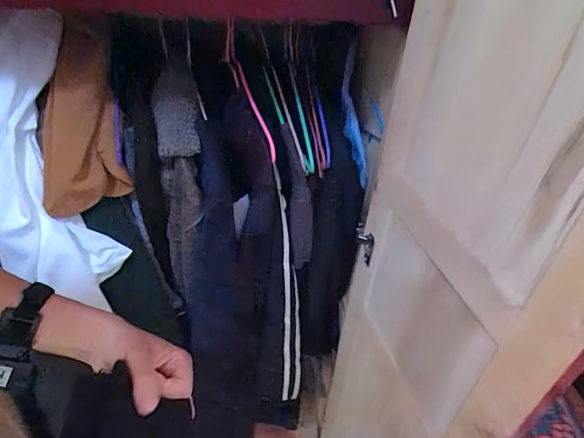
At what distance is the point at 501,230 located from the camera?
0.372 m

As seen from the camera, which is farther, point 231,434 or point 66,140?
point 231,434

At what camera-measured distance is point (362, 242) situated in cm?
66.1

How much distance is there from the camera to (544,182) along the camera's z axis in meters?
0.324

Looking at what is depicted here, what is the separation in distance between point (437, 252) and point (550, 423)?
52.88 inches

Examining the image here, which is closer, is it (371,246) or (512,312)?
(512,312)

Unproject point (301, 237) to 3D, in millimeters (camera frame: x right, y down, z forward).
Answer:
(17, 35, 773)

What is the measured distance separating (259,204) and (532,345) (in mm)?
438

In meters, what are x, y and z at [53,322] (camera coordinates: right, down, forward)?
(-0.252, 0.109, 0.429)

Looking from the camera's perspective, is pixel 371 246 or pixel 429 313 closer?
pixel 429 313

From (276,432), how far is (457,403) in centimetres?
89.8

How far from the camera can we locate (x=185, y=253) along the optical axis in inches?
28.11

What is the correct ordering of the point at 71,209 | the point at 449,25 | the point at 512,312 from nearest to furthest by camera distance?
1. the point at 512,312
2. the point at 449,25
3. the point at 71,209

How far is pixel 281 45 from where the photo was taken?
622mm

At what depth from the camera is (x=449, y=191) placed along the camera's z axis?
17.61 inches

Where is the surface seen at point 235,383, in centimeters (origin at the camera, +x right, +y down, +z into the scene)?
(-12.4, 35.5, 88.2)

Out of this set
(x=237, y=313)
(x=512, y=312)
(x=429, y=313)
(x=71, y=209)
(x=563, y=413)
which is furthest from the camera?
(x=563, y=413)

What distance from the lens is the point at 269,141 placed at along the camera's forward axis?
57.1cm

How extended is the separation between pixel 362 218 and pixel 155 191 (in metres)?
0.343

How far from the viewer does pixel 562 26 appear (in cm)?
29.6

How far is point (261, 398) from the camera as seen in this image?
90.5cm

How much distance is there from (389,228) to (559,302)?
285 mm

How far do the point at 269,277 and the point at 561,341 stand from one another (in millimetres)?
480
